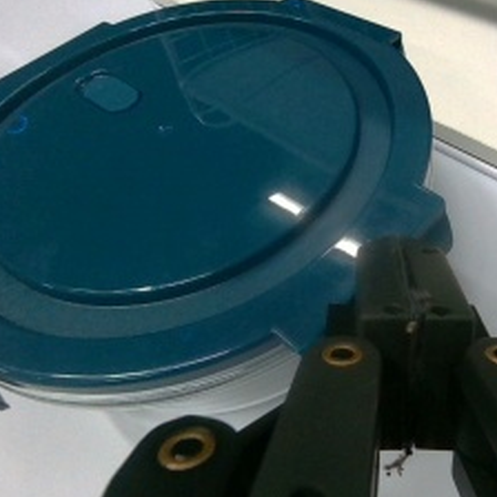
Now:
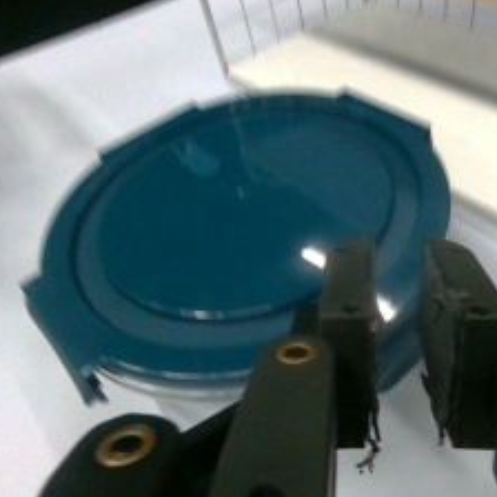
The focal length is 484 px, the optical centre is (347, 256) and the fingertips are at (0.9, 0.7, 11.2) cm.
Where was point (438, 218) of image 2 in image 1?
[415, 152]
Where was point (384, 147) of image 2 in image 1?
[346, 62]
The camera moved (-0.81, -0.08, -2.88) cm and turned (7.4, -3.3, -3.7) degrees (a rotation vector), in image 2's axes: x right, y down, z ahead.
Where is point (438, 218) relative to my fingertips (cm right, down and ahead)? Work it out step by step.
In image 1: (415, 152)
Lens distortion: small
With the camera's turn undone = (415, 152) rotated by (-7.4, 3.3, 3.7) degrees = (447, 221)
Parallax in x = 447 - 438 = 9 px, too small to triangulate
Estimated depth ≈ 15.6 cm
Right of the camera = (x - centre x) * depth / focal length = (438 - 347) * 15.6 / 484 = 2.9 cm
Down from the camera = (y - centre y) * depth / focal length = (218 - 256) * 15.6 / 484 = -1.2 cm
Offset = (right, down, depth) - fingertips = (2.9, -1.2, 15.6) - (0.9, 0.7, 11.2) = (2.0, -1.9, 4.4) cm
If I closed now, would that point be between the fingertips? no
